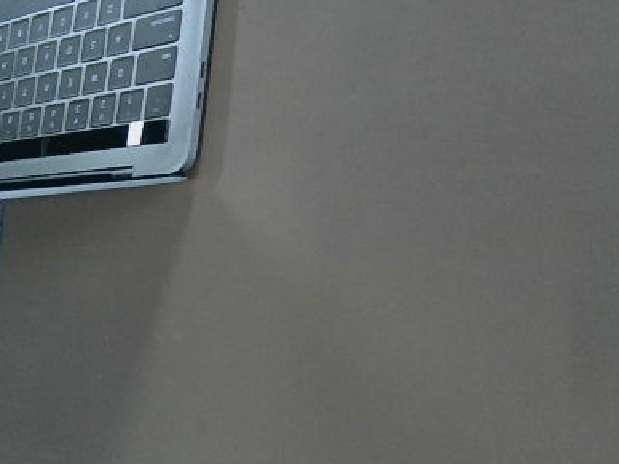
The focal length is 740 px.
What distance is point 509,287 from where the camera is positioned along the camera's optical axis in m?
0.254

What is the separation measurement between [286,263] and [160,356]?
7.9 cm

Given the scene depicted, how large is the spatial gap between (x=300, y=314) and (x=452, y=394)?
7.1 cm

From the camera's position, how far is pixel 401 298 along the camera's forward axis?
10.82 inches

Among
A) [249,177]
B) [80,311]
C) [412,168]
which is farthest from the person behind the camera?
[80,311]

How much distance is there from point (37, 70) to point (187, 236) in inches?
6.43

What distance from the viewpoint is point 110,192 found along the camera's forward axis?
0.378 meters

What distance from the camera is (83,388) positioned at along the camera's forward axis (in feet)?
1.182

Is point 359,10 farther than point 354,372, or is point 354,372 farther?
point 359,10

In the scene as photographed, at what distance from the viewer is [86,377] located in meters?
0.362

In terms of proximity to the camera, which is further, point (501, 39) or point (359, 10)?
point (359, 10)

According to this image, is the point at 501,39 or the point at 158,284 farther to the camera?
the point at 158,284

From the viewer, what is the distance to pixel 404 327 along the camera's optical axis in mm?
272

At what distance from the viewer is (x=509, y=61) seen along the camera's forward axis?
271 mm

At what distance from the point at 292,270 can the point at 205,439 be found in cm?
8.2

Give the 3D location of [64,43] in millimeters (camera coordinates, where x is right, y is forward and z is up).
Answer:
(-139, 414, 107)

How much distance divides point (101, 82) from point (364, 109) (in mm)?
161

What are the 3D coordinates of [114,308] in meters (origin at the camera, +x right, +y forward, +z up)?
(-0.096, 0.360, -0.038)

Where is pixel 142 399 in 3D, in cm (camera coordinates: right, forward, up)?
(-7.7, 33.7, -7.7)

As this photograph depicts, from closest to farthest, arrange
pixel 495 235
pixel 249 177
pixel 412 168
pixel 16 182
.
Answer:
pixel 495 235, pixel 412 168, pixel 249 177, pixel 16 182

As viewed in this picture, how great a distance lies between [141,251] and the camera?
357 mm

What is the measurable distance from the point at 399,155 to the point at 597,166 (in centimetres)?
7.3

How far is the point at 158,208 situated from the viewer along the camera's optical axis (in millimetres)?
356
